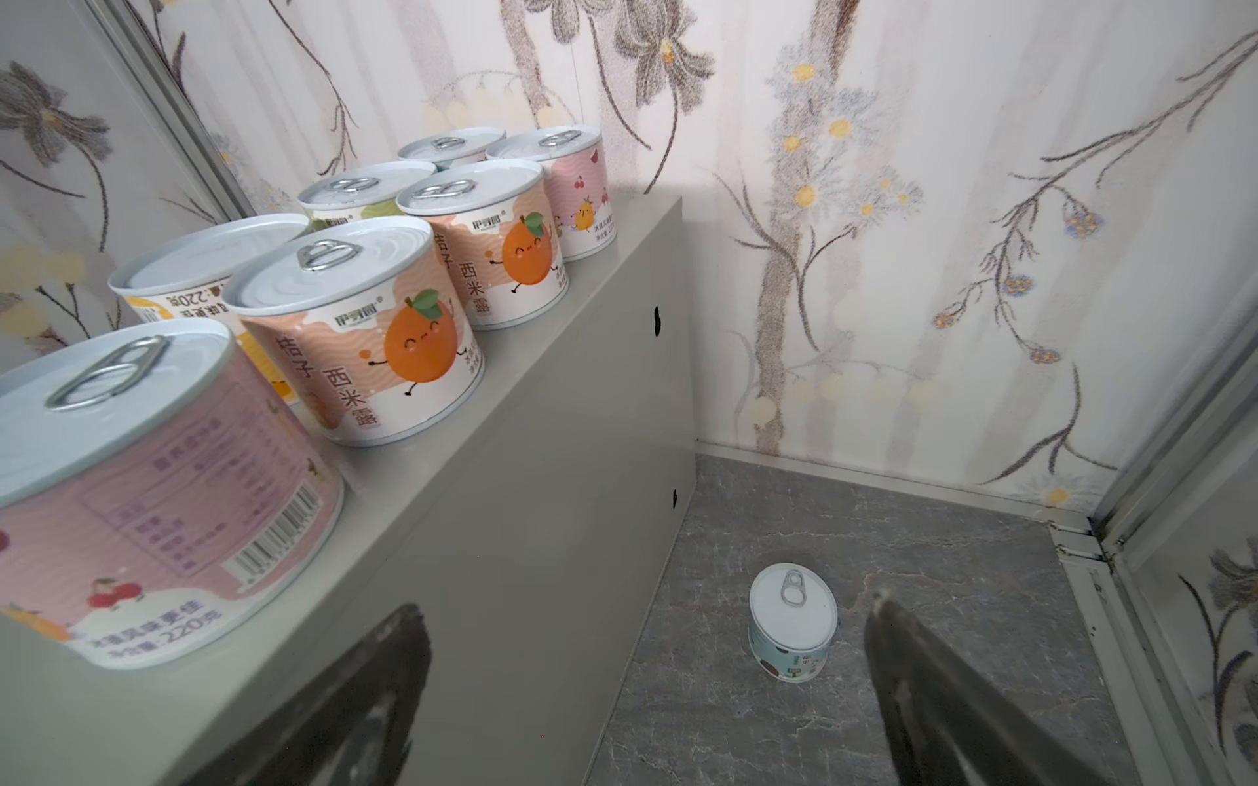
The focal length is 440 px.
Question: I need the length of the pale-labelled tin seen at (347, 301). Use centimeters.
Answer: 9.6cm

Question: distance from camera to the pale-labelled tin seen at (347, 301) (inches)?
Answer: 5.9in

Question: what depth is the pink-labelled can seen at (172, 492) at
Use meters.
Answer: 0.109m

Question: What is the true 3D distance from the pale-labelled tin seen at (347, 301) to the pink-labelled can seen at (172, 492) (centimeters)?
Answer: 6.6cm

